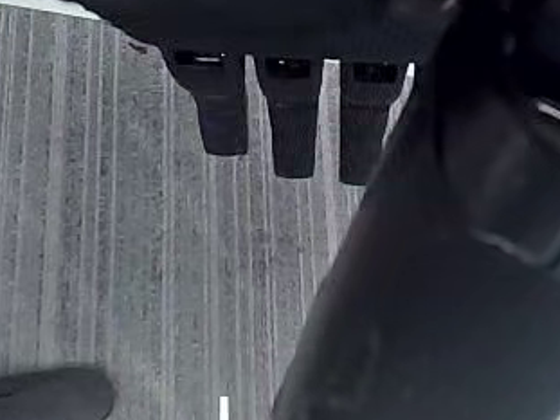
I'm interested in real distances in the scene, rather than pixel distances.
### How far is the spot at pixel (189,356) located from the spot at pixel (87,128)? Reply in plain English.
About 29.7 cm.

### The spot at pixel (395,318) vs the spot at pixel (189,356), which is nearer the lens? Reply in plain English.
That would be the spot at pixel (395,318).

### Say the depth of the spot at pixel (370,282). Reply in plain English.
It's roughly 6.3 cm from the lens.

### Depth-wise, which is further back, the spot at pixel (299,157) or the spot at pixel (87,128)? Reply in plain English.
The spot at pixel (87,128) is farther.

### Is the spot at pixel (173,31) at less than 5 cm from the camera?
no

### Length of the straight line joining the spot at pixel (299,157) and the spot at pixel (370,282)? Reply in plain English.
Around 12.6 cm, point to point.

